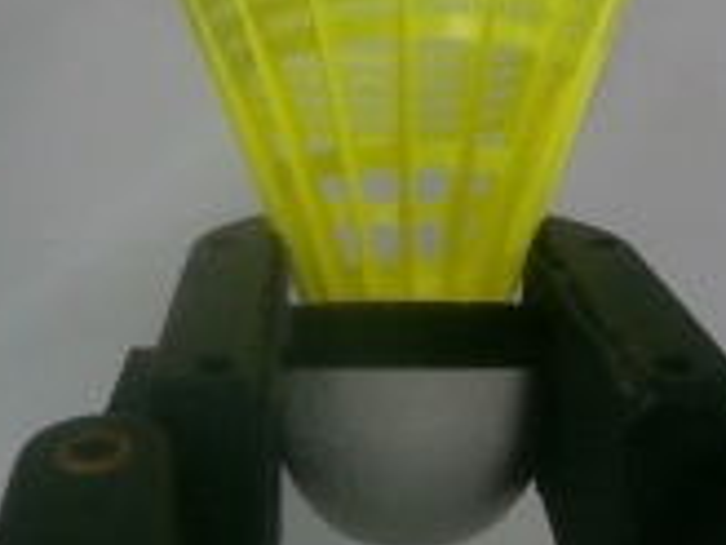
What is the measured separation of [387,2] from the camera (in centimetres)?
7.0

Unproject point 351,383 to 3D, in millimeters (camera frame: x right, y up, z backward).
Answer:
(-1, -9, -83)

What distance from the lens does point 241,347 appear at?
3.05 inches

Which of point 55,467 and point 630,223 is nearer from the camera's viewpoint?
point 55,467

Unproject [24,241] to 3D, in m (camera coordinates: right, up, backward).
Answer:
(-0.067, 0.006, -0.186)

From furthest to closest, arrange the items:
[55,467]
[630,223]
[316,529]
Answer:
[630,223] > [316,529] > [55,467]

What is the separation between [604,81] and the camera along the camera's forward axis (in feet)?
0.803

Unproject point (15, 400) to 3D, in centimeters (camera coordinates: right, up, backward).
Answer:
(-6.6, -2.4, -17.9)

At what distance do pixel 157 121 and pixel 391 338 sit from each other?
13.4 centimetres

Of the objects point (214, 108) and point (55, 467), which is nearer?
point (55, 467)

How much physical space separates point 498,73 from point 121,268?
13.2cm

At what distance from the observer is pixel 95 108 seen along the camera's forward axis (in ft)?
0.650

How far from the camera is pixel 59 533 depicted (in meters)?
0.062

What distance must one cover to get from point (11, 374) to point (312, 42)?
13.1 centimetres

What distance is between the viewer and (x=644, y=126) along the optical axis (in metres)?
0.245

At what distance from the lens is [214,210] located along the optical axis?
20.1 centimetres

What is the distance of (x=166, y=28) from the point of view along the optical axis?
0.683ft

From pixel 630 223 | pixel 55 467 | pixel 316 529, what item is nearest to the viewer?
pixel 55 467

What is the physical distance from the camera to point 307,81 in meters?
0.072

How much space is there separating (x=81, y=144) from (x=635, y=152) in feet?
0.442

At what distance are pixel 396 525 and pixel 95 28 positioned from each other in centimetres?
15.0

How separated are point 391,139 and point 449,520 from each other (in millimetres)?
36
